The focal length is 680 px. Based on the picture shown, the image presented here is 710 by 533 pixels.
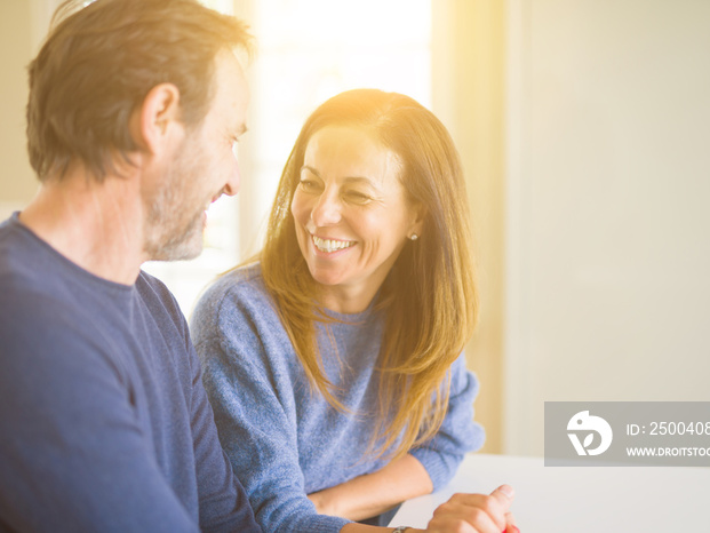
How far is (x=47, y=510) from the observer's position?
638 millimetres

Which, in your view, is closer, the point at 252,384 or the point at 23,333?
the point at 23,333

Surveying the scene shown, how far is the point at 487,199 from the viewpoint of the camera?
2.63m

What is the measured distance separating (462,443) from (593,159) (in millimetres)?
1445

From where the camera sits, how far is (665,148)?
2445mm

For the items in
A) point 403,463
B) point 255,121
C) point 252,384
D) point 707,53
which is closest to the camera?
point 252,384

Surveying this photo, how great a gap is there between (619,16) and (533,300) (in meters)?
1.07

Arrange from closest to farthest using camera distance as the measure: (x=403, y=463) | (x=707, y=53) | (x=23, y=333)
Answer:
(x=23, y=333)
(x=403, y=463)
(x=707, y=53)

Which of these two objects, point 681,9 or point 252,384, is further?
point 681,9

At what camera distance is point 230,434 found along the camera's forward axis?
3.76 feet

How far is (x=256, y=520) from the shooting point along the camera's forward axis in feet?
3.63

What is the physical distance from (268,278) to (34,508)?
74 cm

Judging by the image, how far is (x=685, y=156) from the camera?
2.43 m

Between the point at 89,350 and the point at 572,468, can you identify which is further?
the point at 572,468

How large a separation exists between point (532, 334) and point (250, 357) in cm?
166

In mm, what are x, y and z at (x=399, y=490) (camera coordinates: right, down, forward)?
(89, 445, 1353)

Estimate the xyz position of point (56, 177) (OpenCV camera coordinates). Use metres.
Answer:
(-0.35, -0.10, 0.79)

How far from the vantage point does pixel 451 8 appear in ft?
8.50

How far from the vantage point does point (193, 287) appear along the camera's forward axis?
9.86 feet

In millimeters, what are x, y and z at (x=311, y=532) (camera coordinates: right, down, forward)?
(-69, 420, 1075)

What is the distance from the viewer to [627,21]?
2.43m

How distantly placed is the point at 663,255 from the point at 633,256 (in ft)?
0.34

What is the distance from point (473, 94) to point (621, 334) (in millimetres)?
1069
